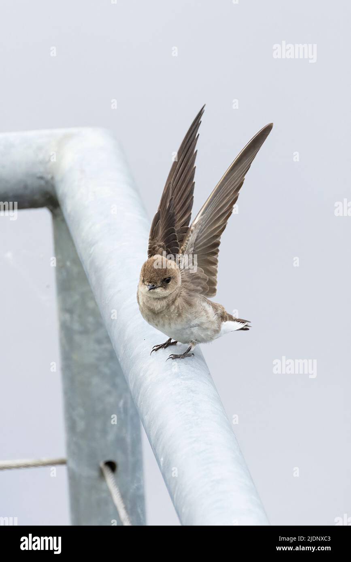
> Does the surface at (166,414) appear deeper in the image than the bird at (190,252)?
No.
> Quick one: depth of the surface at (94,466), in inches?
28.0 inches.
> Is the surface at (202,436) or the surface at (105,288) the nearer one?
The surface at (202,436).
